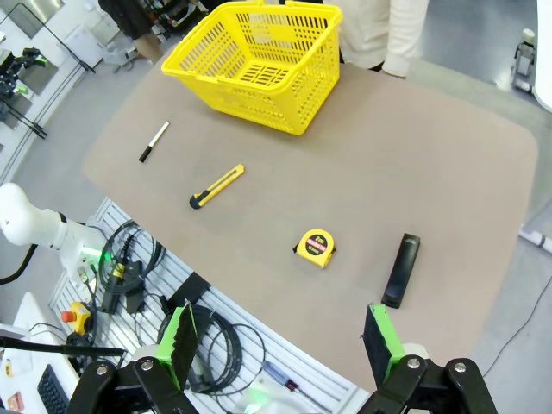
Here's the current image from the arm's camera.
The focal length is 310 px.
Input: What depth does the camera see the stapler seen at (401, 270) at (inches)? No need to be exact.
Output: Looking through the camera, the stapler seen at (401, 270) is about 18 in away.
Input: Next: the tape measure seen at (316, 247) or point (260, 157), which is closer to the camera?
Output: When the tape measure seen at (316, 247) and point (260, 157) are compared by distance to the camera, the closer is the tape measure seen at (316, 247).
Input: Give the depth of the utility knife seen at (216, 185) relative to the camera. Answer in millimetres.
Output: Measured from the camera, the utility knife seen at (216, 185) is 672 mm away.
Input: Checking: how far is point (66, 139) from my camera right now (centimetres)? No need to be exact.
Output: The camera is separated from point (66, 139) by 279 cm.
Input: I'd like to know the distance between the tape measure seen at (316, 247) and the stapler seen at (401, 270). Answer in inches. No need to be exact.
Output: Measured point to point, the tape measure seen at (316, 247) and the stapler seen at (401, 270) are 6 in apart.
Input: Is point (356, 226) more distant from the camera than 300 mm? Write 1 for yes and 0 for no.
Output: 1
